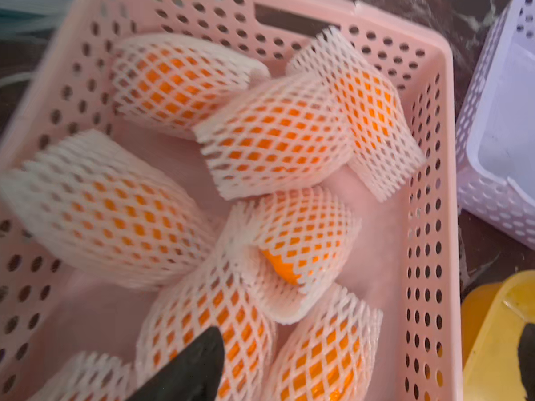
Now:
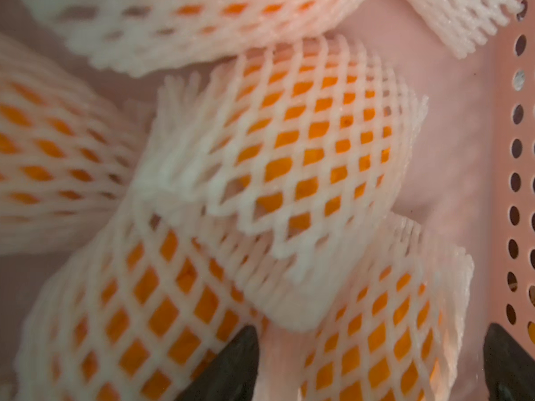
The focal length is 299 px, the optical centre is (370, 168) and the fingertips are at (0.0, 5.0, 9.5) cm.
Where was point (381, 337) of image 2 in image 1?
[333, 337]
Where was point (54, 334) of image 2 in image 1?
[159, 323]
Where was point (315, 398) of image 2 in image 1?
[296, 370]
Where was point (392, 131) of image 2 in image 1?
[341, 233]
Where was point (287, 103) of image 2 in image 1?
[298, 215]
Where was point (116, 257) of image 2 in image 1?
[206, 284]
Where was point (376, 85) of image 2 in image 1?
[335, 210]
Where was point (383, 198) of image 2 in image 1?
[333, 267]
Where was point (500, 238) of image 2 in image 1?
[403, 309]
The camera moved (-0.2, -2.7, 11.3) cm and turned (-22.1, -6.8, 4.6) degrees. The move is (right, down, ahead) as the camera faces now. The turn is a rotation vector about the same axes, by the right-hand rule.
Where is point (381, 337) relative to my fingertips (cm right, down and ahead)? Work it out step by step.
Same point in image 1: (333, 337)
Lens distortion: small
Without the rotation = (333, 337) rotated by (22.1, 6.8, -4.6) degrees = (379, 207)
Shift in y = 207 - 337 = -130 px
Pixels from centre = 207 - 168 = 39 px
Depth = (focal length * move down - pixels from centre * move ahead) / shift = (299 * (-2.7) - 39 * 11.3) / (-130) = (-807.3 - 440.7) / (-130) = -1248 / (-130) = 9.6 cm
Right of the camera: about 0.4 cm
Down from the camera: about 5.1 cm
From the fingertips = (right, down, depth) - fingertips = (0.4, 5.1, 9.6) - (0.0, 5.0, 9.5) = (0.4, 0.1, 0.1) cm
Would closing now pinch that exact spot? yes
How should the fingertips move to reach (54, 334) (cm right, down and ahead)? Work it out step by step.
Same point in image 1: (159, 323)
Lens distortion: small
Without the rotation = (159, 323) rotated by (22.1, 6.8, -4.6) degrees = (234, 202)
Shift in x = 234 - 54 = 180 px
Pixels from centre = 234 - 370 = -136 px
Depth = (focal length * move right - pixels from centre * move ahead) / shift = (299 * (-0.2) - (-136) * 11.3) / 180 = (-59.8 - (-1536.8)) / 180 = 1477 / 180 = 8.2 cm
Right of the camera: about -8.7 cm
Down from the camera: about 4.3 cm
From the fingertips = (right, down, depth) - fingertips = (-8.7, 4.3, 8.2) - (0.0, 5.0, 9.5) = (-8.7, -0.7, -1.3) cm
Would closing now pinch that exact spot? no
